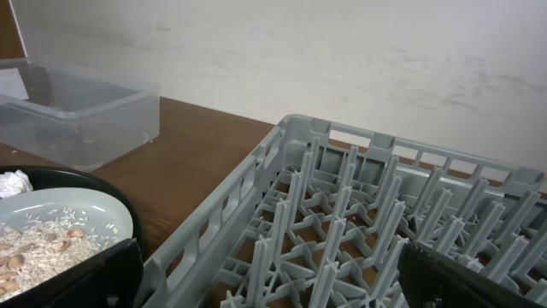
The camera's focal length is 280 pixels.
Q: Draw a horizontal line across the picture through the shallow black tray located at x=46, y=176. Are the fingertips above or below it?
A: Below
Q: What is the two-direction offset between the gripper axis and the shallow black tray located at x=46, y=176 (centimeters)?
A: Left by 30.8 cm, down by 11.3 cm
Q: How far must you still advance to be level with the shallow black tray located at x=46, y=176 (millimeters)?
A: 254 mm
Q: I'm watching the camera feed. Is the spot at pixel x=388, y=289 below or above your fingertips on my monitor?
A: Below
